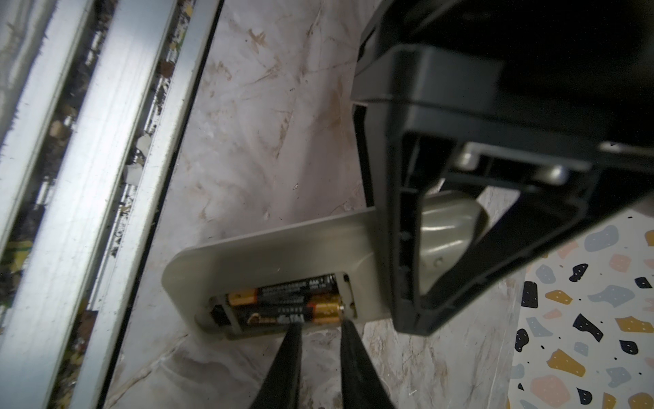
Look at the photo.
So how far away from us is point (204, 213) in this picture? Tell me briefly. Point (204, 213) has a depth from the camera of 14.6cm.
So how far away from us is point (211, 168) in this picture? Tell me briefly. Point (211, 168) has a depth from the camera of 14.7cm.
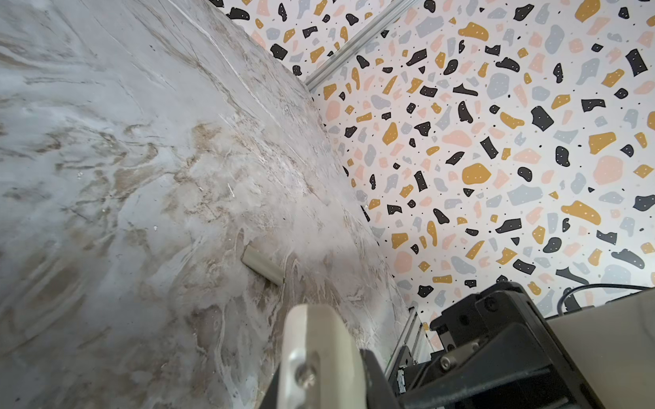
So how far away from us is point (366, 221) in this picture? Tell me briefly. Point (366, 221) has a depth from the camera of 74.5cm.
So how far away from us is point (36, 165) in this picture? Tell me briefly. Point (36, 165) has a depth from the camera of 17.3cm.
